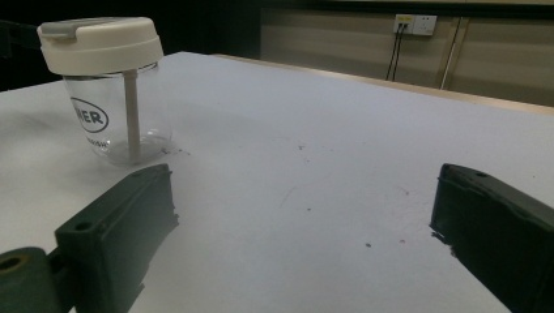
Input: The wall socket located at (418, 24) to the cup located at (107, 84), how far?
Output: About 55.7 inches.
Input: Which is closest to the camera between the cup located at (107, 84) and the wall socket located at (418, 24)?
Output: The cup is the nearer one.
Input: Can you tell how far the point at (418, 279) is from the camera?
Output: It's roughly 6.0 inches from the lens.
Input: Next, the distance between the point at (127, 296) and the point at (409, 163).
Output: Around 9.4 inches.
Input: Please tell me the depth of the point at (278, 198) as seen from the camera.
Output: About 8.4 inches.
